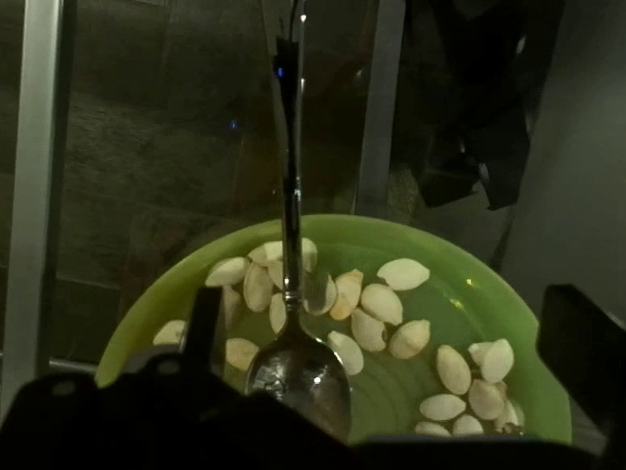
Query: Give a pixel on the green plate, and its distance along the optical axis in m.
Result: (x=439, y=245), 0.215 m
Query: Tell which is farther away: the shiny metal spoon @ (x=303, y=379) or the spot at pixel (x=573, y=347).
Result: The shiny metal spoon @ (x=303, y=379).
